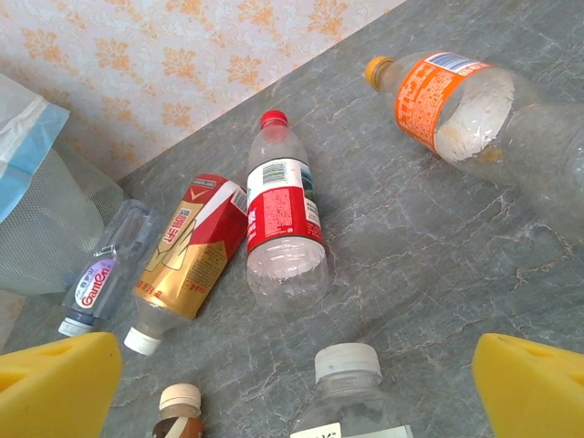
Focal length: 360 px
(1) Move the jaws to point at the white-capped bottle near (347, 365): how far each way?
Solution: right: 0.030 m; down: 0.097 m
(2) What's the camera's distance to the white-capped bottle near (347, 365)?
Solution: 0.208 m
